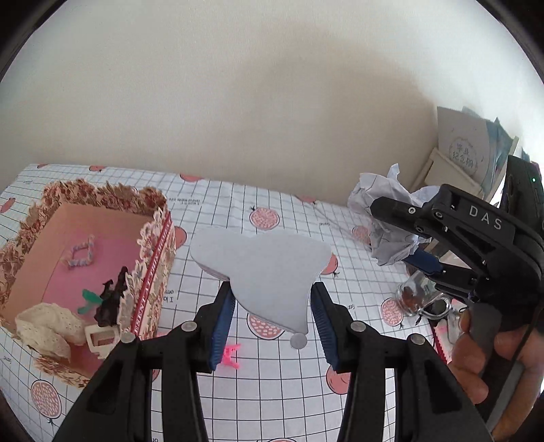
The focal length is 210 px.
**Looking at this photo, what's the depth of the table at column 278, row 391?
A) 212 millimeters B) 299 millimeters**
A) 212 millimeters

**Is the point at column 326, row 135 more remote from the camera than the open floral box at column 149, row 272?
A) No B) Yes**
B) Yes

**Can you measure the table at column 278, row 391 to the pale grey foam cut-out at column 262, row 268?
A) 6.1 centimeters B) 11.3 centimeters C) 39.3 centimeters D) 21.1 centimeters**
D) 21.1 centimeters

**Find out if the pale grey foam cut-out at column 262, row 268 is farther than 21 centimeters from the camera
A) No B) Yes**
A) No

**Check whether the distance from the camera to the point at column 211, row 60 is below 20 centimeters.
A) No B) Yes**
A) No

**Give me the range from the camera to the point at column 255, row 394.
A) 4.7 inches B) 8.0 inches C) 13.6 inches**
B) 8.0 inches

